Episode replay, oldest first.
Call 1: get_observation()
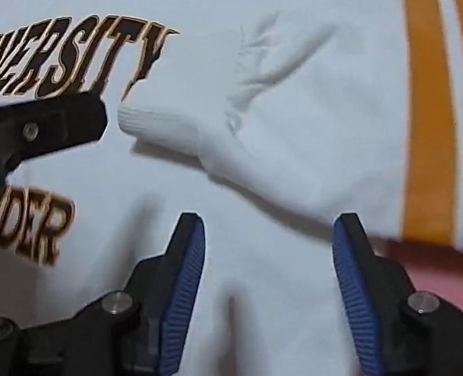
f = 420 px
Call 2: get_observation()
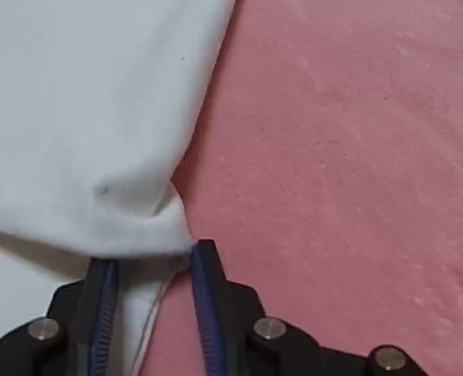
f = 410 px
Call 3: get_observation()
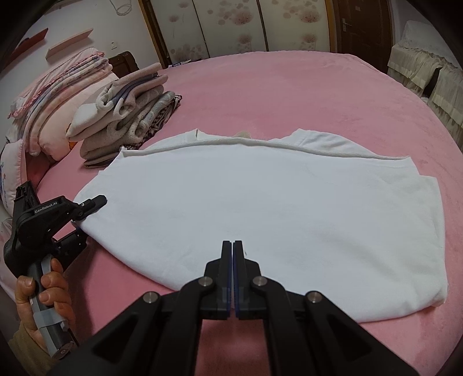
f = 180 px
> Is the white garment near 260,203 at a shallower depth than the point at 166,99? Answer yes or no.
yes
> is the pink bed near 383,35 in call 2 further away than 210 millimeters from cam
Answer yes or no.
no
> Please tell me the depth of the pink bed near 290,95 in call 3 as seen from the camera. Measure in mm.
332
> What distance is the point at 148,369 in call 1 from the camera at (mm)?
70
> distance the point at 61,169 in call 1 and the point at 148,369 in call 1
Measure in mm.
171
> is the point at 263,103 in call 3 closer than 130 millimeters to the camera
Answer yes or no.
no
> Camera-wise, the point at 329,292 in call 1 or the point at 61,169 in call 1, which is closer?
point at 329,292 in call 1
